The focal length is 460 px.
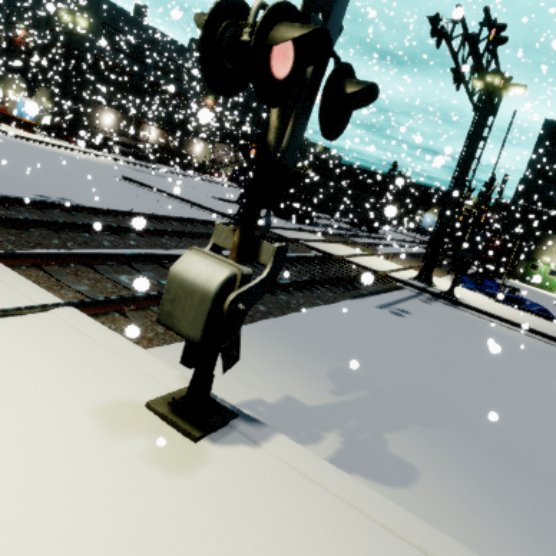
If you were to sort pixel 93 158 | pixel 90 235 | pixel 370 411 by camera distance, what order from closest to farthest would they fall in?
pixel 370 411 < pixel 90 235 < pixel 93 158

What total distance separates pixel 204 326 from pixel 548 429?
7.28m

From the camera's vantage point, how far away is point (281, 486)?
13.5 feet

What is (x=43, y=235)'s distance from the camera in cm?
1018

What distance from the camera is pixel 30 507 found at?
10.3ft

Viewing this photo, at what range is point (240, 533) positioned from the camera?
136 inches

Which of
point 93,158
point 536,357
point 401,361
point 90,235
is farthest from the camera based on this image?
point 93,158

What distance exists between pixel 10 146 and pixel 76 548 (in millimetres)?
29232

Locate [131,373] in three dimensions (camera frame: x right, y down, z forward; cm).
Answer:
(-164, 105, 521)

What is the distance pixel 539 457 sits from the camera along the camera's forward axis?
6973 mm

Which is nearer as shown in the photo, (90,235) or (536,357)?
(90,235)

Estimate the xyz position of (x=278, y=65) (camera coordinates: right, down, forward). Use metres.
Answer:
(0.01, -1.63, 3.41)

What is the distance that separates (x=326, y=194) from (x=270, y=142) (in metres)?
34.9

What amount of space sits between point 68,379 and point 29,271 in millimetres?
3883

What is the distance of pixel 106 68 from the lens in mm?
49253

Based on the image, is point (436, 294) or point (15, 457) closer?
point (15, 457)

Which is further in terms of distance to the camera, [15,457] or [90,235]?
[90,235]

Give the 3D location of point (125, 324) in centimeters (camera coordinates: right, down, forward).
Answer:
(-226, 67, 688)

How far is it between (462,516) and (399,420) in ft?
6.17

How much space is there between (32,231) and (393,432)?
8597mm

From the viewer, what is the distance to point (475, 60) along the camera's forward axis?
16.2 m

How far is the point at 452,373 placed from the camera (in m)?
9.73

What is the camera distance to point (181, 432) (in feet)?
14.5
